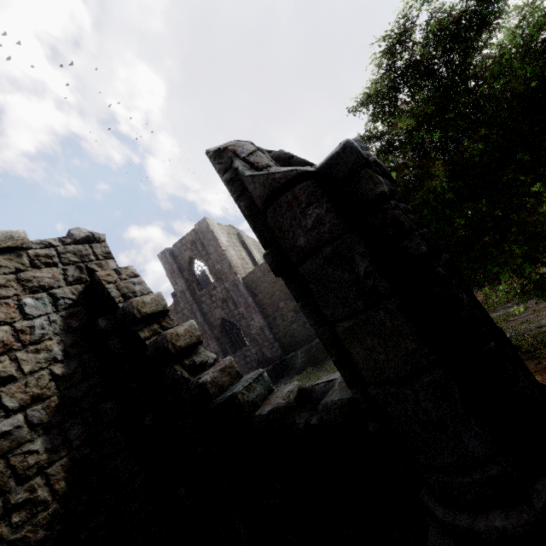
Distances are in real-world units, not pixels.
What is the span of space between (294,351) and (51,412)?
17.3 m

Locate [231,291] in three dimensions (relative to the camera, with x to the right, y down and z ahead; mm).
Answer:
(-3318, 1471, 21891)

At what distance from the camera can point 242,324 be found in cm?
2197

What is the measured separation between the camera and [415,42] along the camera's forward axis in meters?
5.00

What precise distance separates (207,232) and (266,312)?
26.8ft

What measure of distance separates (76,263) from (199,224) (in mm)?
17437

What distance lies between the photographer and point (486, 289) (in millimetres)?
3824

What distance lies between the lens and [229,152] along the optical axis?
9.84ft

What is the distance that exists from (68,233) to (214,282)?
54.8 ft

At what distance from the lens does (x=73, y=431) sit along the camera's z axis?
14.7 feet

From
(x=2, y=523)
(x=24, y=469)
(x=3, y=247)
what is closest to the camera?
(x=2, y=523)

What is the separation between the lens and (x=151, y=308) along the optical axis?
5.39 meters

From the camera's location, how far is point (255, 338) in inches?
852

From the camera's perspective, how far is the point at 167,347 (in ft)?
15.4

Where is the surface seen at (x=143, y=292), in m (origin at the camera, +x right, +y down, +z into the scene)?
(-2.75, 0.41, 5.81)

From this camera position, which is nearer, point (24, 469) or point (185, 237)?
point (24, 469)

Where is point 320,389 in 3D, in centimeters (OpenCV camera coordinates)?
(69, 169, 396)

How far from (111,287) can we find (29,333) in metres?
1.44

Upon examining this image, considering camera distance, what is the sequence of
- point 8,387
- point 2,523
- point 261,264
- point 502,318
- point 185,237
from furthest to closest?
1. point 185,237
2. point 261,264
3. point 502,318
4. point 8,387
5. point 2,523

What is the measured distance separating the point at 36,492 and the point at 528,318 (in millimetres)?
12568

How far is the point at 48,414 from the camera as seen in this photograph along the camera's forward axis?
173 inches

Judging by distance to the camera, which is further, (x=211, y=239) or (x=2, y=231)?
(x=211, y=239)

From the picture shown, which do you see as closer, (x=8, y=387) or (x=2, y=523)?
(x=2, y=523)
